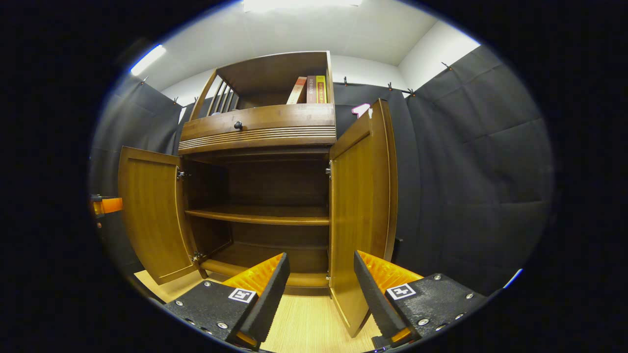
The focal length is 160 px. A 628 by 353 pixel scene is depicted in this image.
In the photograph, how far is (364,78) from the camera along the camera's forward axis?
1071 mm

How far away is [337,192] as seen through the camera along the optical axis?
0.382 meters

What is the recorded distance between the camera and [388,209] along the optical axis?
148 mm

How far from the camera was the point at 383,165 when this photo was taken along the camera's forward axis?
0.158 metres

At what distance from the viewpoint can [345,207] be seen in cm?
31.6

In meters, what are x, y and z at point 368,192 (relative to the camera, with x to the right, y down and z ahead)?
(0.071, 0.020, 0.202)

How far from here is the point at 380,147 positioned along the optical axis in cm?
16.2

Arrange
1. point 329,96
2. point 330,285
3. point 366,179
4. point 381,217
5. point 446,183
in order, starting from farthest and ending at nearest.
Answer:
point 446,183 → point 329,96 → point 330,285 → point 366,179 → point 381,217

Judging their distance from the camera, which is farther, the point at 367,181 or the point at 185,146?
the point at 185,146

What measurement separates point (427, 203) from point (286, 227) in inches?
35.03

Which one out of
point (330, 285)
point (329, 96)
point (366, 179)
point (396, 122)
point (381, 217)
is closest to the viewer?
point (381, 217)

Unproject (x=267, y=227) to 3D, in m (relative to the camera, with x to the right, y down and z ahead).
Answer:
(-0.261, 0.293, 0.795)

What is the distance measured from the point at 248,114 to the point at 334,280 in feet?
2.117

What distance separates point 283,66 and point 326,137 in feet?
1.935

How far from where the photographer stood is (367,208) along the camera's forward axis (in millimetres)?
202

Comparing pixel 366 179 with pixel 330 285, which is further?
pixel 330 285

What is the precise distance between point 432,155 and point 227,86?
1384mm

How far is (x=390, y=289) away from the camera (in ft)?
0.207

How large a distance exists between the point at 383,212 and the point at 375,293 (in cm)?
10.5

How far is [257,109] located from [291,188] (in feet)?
1.574

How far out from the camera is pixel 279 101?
0.829 m

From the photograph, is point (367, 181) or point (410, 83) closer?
point (367, 181)

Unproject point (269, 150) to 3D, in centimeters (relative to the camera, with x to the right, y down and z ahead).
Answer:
(-13.7, -9.9, 44.7)
